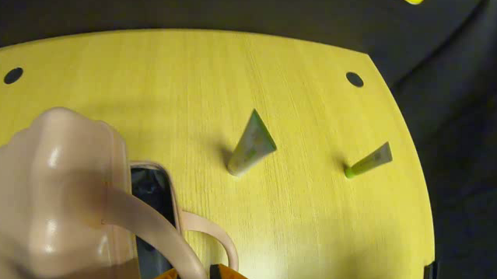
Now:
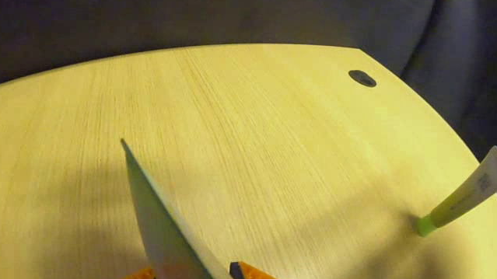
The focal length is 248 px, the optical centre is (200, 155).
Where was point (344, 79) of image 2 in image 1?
[340, 77]
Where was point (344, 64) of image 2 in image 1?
[347, 65]
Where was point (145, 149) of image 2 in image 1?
[214, 95]
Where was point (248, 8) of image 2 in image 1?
[294, 18]
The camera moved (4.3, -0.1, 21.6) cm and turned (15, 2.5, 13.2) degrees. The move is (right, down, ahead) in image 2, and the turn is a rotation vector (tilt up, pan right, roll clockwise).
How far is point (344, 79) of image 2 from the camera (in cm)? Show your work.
In image 1: (340, 77)
Lens distortion: too large to triangulate
Depth ≈ 33.6 cm
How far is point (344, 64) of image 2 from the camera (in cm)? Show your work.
In image 1: (347, 65)
Lens distortion: too large to triangulate
Depth ≈ 37.1 cm
